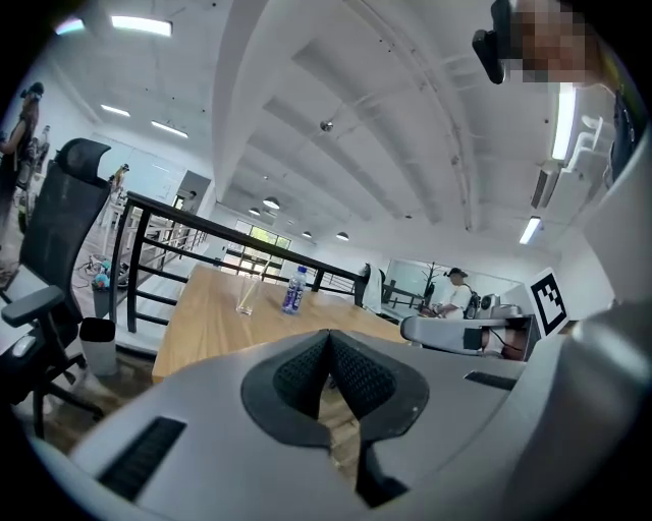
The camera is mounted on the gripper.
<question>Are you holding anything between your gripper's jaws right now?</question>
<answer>No, there is nothing between the jaws.</answer>
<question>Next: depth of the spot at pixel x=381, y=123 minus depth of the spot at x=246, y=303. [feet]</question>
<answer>Around 5.9 feet, I think.</answer>
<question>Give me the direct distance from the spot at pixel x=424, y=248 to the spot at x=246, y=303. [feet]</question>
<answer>Close to 20.0 feet.</answer>
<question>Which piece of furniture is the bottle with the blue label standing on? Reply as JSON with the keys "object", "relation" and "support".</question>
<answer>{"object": "bottle", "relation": "on", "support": "wooden table"}</answer>
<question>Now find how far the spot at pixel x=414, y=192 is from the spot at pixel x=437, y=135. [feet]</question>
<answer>~6.1 feet</answer>
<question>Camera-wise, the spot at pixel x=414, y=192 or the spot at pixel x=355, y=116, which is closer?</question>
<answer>The spot at pixel x=355, y=116 sits closer.</answer>
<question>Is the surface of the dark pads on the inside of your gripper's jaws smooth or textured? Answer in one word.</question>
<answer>Textured</answer>
